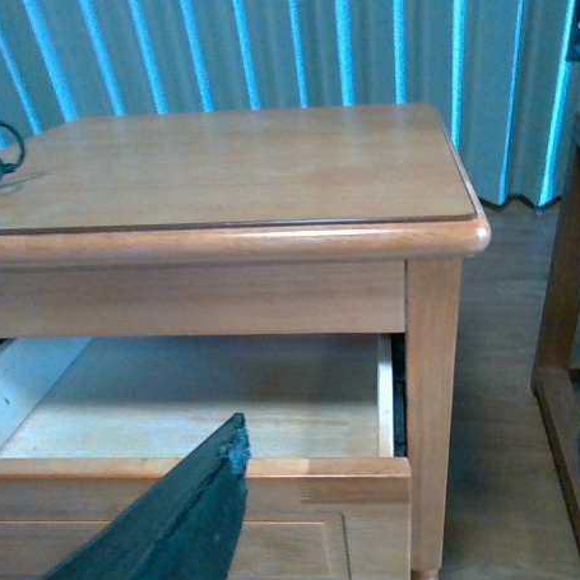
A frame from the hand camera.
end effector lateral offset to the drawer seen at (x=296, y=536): Left: 4.8 cm
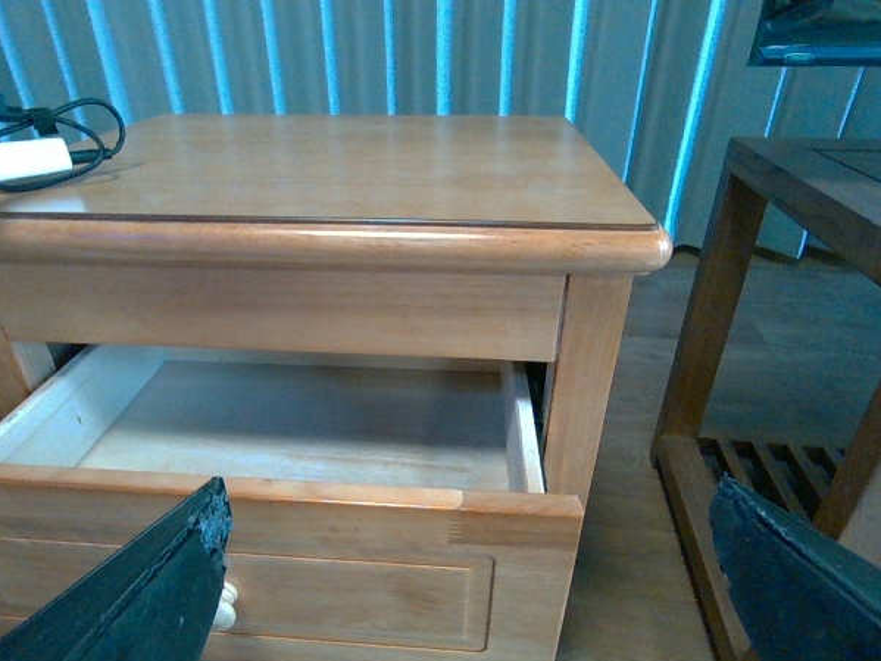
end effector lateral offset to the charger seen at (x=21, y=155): Left: 26.2 cm
